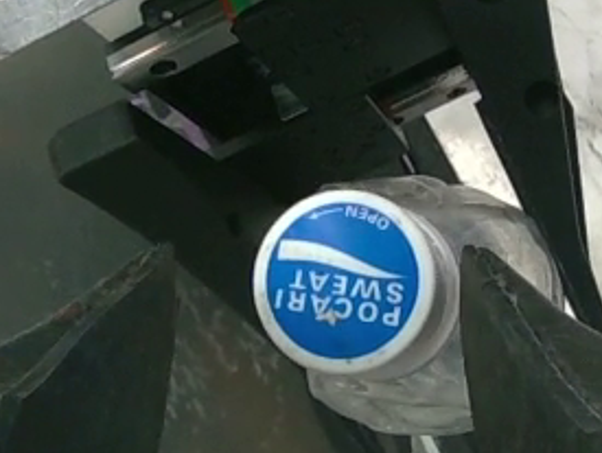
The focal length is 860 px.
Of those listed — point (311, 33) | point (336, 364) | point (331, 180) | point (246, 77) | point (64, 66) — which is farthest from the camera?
point (64, 66)

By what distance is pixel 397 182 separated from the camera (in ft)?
0.66

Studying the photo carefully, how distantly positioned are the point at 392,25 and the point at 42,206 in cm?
55.2

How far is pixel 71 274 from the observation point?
668 mm

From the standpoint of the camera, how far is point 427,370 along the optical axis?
0.524 feet

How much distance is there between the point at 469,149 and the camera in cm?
50.8

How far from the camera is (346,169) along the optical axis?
0.799ft

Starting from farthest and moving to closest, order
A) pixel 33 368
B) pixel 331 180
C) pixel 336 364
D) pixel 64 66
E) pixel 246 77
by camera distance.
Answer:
pixel 64 66, pixel 331 180, pixel 246 77, pixel 336 364, pixel 33 368

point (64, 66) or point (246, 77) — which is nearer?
point (246, 77)

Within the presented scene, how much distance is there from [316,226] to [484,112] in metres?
0.07

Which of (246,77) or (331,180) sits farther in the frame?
(331,180)

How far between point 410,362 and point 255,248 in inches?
2.81

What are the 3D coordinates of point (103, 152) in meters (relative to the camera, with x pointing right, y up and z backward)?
(-0.039, 0.015, -0.173)

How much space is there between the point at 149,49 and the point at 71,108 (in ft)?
1.73

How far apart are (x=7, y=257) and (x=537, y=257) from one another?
0.60 m

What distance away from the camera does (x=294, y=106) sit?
0.21 meters

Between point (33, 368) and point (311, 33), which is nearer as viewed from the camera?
point (33, 368)

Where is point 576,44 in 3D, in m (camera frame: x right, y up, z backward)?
(0.159, 0.104, -0.478)

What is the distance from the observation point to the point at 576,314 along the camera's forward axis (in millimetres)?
209

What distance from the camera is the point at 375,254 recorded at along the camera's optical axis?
0.433 feet

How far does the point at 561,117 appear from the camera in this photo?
18.6cm

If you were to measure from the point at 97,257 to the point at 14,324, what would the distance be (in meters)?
0.10

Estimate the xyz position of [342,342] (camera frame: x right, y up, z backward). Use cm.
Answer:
(0.7, -1.8, -13.3)
